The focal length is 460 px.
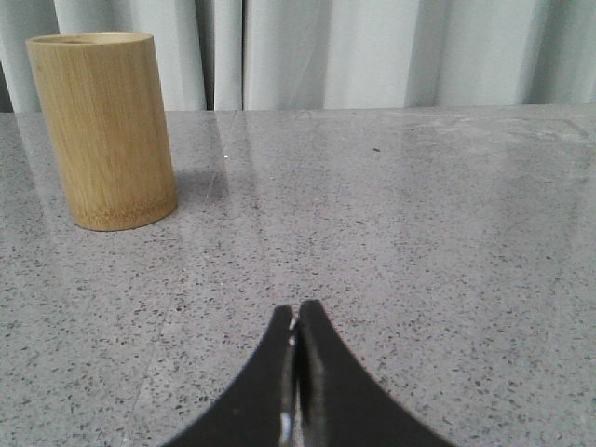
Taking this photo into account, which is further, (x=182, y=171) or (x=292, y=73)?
(x=292, y=73)

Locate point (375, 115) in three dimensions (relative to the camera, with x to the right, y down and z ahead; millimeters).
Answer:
(111, -134, 631)

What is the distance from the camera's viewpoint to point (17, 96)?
2.130 feet

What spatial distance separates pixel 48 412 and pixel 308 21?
1.911 feet

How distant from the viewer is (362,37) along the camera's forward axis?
2.138 ft

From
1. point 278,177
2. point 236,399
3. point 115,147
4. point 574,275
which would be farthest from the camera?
point 278,177

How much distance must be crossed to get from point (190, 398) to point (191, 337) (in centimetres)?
3.8

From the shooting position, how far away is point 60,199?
384 mm

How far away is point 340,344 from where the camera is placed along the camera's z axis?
0.091 m

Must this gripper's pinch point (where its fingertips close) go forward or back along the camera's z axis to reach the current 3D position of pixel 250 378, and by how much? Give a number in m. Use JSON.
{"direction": "back", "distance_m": 0.037}

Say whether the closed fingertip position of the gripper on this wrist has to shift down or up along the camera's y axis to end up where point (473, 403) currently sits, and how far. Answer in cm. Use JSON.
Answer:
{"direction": "down", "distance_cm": 4.9}

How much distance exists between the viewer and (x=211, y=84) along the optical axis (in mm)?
661

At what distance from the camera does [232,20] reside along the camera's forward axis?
61.3cm

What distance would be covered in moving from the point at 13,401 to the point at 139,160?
0.557 ft

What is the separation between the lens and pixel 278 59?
64.4 cm

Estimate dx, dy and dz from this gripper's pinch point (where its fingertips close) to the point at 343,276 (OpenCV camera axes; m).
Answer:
(0.027, 0.007, 0.165)

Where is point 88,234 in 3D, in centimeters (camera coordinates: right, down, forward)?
(-14.7, 1.5, 32.8)

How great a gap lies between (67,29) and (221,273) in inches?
19.54

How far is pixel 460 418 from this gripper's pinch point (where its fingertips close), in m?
0.111

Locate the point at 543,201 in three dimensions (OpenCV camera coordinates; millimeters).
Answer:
(202, -9, 377)

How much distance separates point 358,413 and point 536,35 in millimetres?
712

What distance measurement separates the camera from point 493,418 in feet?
0.621

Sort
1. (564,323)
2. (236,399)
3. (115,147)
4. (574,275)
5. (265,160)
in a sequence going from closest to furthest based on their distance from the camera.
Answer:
(236,399) → (564,323) → (574,275) → (115,147) → (265,160)

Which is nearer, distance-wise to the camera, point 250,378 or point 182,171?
point 250,378

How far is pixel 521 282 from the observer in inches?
10.79

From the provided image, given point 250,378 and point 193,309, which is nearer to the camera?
point 250,378

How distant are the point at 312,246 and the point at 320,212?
52 mm
